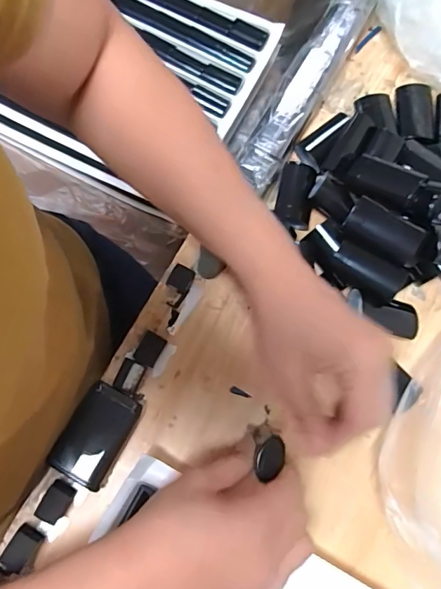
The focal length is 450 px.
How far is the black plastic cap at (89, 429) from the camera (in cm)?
36.0
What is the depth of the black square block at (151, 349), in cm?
37.5
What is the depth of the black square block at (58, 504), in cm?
34.7
